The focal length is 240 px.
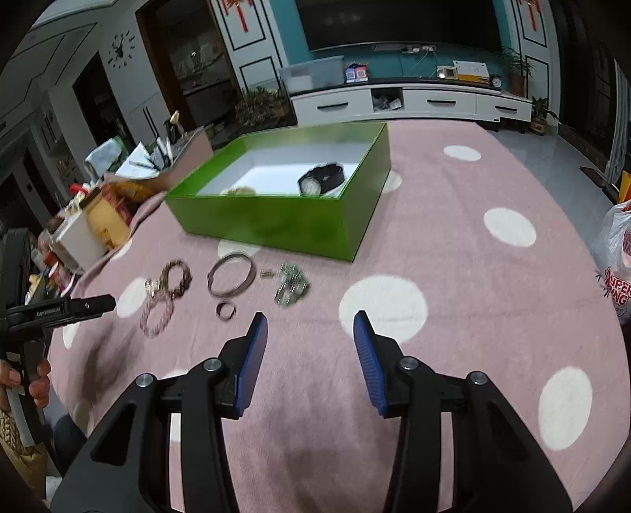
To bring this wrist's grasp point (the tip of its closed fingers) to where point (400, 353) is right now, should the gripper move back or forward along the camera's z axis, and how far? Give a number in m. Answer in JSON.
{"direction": "back", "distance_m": 0.044}

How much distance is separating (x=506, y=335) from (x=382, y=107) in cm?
187.2

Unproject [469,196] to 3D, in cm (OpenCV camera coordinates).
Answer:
(20.2, -7.7, 25.7)

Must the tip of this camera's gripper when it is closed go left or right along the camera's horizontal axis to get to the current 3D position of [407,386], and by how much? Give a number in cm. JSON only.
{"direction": "right", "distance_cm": 3.1}

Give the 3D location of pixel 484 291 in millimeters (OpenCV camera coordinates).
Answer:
(148, 31, 169)

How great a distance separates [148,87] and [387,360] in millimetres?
3098

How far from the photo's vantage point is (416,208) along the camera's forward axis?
0.864 ft

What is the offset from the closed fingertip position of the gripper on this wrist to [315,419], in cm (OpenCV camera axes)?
(0.1, 7.4, 0.9)

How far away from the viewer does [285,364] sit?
174 millimetres

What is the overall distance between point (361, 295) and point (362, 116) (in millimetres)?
1777

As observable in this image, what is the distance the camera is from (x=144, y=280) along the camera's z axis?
29.4 cm

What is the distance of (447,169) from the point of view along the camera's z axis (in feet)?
1.009

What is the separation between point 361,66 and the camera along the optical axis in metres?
1.392

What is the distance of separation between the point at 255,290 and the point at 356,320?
0.465ft

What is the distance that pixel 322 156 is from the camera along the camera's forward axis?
0.377 meters

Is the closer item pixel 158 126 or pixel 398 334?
pixel 398 334

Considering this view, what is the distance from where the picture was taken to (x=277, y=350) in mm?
184

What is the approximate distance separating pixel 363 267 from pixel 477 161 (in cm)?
29.6

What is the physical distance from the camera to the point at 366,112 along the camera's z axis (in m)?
1.546

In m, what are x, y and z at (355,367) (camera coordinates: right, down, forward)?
(0.031, 0.080, 0.159)

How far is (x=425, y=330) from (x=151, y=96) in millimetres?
3083

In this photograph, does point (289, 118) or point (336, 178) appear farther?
point (289, 118)

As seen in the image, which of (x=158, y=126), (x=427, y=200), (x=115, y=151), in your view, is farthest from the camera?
(x=158, y=126)

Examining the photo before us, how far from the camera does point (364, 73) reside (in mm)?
1403

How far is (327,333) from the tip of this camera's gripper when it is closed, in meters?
0.062

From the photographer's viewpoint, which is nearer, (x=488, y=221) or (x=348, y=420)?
(x=348, y=420)

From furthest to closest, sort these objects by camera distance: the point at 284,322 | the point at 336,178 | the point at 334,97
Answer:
the point at 334,97
the point at 336,178
the point at 284,322
